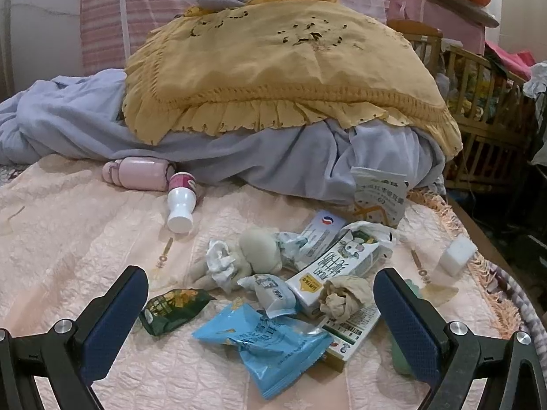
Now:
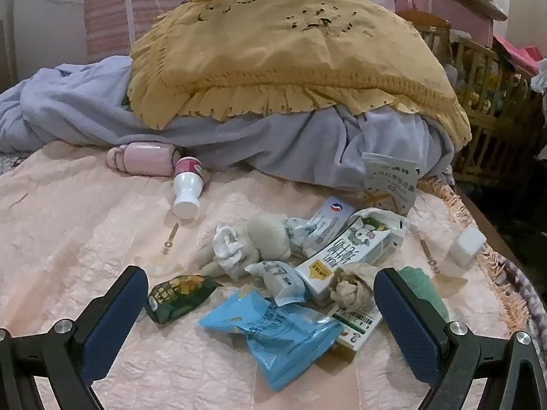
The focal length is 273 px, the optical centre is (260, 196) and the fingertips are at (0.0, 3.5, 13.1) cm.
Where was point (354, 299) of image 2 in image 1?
[343, 311]
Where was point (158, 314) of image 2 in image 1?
[153, 327]
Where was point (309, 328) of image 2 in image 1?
[299, 339]
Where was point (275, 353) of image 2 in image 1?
[266, 364]
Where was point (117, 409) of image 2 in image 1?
out of view
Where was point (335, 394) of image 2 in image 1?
[326, 402]
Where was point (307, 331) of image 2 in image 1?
[297, 342]
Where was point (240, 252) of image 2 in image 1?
[232, 266]
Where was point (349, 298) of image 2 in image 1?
[337, 310]
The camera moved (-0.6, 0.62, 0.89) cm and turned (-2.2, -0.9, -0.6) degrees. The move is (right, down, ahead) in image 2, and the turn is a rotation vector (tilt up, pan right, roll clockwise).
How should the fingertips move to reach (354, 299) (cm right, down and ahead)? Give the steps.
In image 1: (343, 311)
Lens distortion: too large to triangulate
Depth by eye ≈ 23.3 cm
Right of the camera ≈ 8.8 cm
Down from the camera ≈ 9.7 cm
Offset = (right, down, depth) − fingertips = (8.8, 9.7, 23.3) − (0.0, 3.5, 13.1) = (8.8, 6.2, 10.2) cm
Between the fingers? no
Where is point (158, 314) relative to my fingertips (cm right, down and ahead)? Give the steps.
In image 1: (153, 327)
Lens distortion: too large to triangulate
Depth by eye ≈ 26.0 cm
Right of the camera ≈ -11.1 cm
Down from the camera ≈ 12.7 cm
Offset = (right, down, depth) − fingertips = (-11.1, 12.7, 26.0) − (0.0, 3.5, 13.1) = (-11.1, 9.2, 12.9) cm
Between the fingers? no
